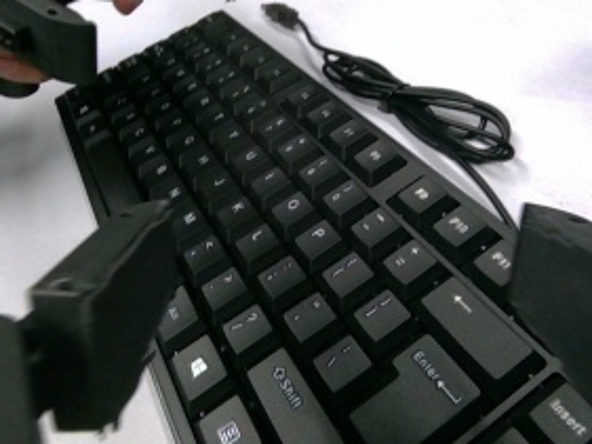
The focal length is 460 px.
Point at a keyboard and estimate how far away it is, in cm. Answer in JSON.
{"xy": [342, 337], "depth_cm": 14.4}
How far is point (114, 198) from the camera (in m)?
0.213
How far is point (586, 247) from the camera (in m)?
0.074
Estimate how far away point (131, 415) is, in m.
0.160
